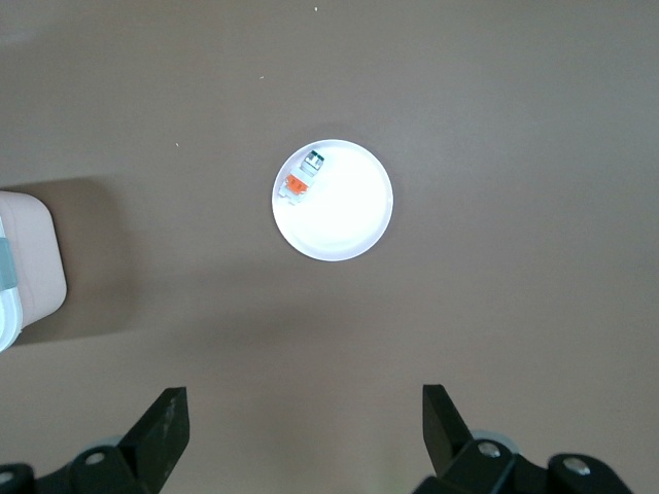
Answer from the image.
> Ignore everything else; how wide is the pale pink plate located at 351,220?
18.7 cm
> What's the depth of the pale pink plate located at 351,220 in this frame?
62.6 cm
